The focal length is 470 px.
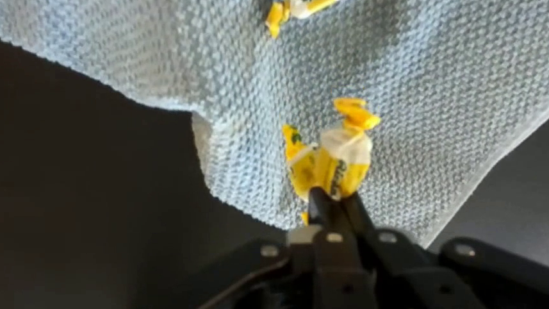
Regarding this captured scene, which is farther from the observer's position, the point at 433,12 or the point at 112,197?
the point at 112,197

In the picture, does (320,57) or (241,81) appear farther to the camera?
(320,57)

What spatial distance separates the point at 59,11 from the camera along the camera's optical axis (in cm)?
20.0

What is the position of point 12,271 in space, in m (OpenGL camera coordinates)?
(-0.178, -0.079, -0.307)

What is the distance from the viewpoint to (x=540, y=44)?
0.772ft

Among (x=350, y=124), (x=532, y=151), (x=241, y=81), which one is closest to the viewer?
(x=350, y=124)

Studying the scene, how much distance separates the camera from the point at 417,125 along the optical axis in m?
0.26

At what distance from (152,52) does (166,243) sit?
0.15 metres

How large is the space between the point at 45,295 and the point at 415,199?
262mm

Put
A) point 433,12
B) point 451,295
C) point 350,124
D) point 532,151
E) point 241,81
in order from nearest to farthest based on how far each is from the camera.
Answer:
point 451,295, point 350,124, point 241,81, point 433,12, point 532,151

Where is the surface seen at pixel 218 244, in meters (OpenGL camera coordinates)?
(-0.037, -0.059, -0.305)

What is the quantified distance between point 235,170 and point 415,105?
102mm

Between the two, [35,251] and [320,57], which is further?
[35,251]

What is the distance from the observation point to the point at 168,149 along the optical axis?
258 mm

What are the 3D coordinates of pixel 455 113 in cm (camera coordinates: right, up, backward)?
(9.5, 2.1, -25.4)

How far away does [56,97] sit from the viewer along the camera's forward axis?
0.23m

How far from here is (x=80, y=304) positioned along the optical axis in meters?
0.33

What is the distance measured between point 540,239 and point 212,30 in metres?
0.27

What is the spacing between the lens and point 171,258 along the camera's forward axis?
30.9 cm

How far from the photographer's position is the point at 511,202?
305 mm

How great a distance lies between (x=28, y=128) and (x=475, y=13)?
0.23 meters

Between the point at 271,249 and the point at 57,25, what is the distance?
0.490ft

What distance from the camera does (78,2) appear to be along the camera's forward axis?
19.5 cm
